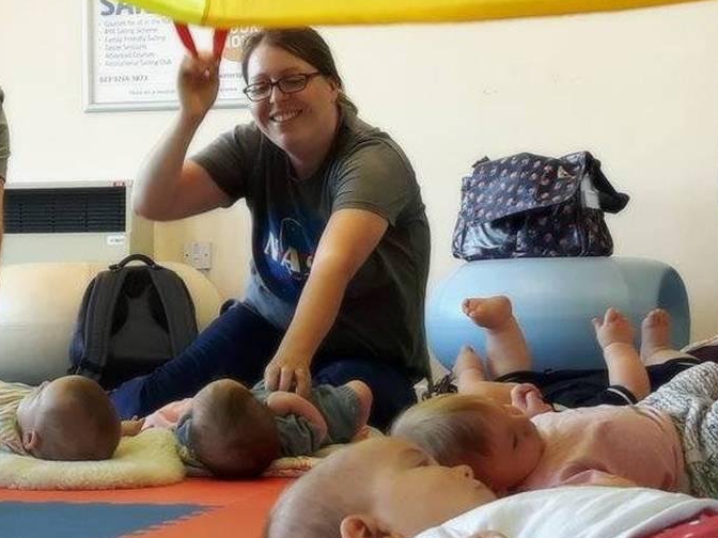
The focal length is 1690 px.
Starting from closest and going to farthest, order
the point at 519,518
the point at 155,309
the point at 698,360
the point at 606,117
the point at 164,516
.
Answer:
the point at 519,518
the point at 164,516
the point at 698,360
the point at 155,309
the point at 606,117

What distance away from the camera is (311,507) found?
1314 millimetres

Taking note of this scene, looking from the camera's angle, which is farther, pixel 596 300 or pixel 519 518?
pixel 596 300

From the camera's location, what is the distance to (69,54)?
5.13 meters

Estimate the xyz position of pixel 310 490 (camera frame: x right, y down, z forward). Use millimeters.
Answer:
(-38, 172, 1316)

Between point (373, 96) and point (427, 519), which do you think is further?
point (373, 96)

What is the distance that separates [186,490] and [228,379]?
30 cm

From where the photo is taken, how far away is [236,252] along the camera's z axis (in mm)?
5004

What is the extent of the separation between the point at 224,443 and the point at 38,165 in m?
2.81

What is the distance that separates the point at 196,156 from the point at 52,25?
244 cm

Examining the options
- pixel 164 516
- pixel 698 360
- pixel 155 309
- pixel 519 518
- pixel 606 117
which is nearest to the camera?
pixel 519 518

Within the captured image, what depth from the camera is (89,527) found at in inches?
82.4

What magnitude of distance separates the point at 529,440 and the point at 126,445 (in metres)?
1.09

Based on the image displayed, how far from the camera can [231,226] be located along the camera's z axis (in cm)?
502

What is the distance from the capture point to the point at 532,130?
467 cm

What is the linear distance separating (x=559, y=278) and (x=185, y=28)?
2.04 meters

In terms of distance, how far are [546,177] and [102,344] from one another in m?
1.17

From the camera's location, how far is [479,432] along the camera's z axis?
68.9 inches

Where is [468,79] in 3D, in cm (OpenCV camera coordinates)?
(31, -53, 474)

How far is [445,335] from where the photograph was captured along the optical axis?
3927 millimetres

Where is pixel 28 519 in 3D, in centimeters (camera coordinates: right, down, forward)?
(-43, 32, 217)

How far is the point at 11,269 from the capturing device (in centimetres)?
457
